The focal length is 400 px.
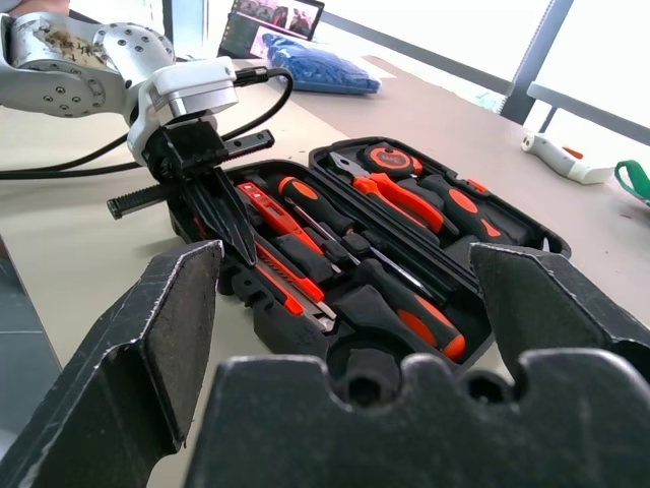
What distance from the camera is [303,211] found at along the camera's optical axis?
336 millimetres

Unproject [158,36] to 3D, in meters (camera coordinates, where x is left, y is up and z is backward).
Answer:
(0.119, 0.153, -0.294)

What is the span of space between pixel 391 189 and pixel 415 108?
0.408m

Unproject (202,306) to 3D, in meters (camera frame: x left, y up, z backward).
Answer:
(0.025, -0.014, -0.087)

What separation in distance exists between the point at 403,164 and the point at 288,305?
9.58 inches

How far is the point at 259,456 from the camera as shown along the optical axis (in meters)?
0.042

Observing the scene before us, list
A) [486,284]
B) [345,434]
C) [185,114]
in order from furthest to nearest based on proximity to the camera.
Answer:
1. [185,114]
2. [486,284]
3. [345,434]

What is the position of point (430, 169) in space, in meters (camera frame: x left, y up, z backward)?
(-0.125, 0.083, -0.453)

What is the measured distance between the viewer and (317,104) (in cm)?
63.0

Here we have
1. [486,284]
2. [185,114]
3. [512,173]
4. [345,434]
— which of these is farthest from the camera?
[512,173]

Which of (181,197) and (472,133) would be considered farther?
(472,133)

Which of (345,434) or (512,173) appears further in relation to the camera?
(512,173)

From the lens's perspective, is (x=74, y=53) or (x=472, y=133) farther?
(x=472, y=133)

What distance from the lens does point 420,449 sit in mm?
42

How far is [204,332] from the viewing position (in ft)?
0.281

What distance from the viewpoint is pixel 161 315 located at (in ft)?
0.210

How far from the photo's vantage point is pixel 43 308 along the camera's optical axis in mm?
245

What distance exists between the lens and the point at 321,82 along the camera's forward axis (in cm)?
63.3

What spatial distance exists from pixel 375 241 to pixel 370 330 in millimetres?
92

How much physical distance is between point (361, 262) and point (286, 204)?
3.54 inches

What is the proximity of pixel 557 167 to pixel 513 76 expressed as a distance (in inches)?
12.87

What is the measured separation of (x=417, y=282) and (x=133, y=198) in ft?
0.677

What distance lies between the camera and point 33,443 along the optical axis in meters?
0.051
